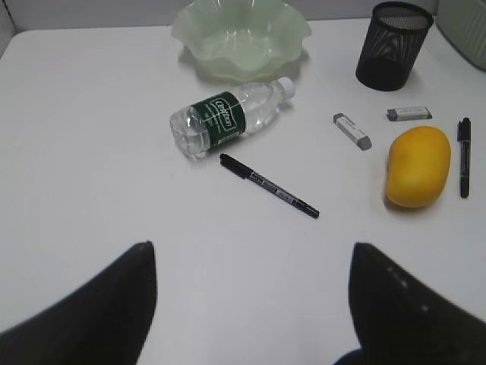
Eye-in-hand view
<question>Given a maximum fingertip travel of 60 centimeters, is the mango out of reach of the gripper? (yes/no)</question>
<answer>No.</answer>
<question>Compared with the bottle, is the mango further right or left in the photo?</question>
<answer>Right.</answer>
